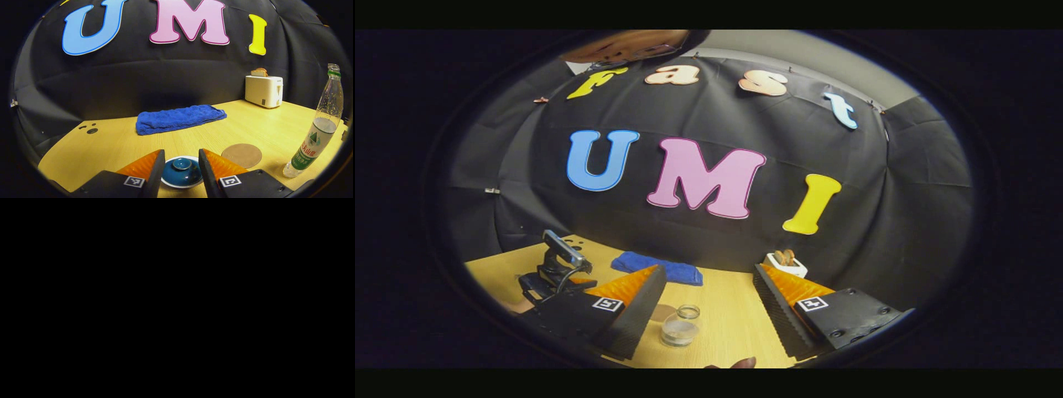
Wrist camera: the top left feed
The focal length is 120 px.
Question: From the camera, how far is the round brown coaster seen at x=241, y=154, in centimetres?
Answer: ~20.5 centimetres.

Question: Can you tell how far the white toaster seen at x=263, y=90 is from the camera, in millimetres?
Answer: ~442 millimetres.

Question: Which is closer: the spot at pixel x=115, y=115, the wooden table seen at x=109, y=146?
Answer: The wooden table seen at x=109, y=146.

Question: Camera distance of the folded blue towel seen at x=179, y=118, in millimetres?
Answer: ~430 millimetres.

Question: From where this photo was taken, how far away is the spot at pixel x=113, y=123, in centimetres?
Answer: ~45.2 centimetres.

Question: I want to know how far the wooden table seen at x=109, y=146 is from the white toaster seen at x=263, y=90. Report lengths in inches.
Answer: ~26.5 inches.

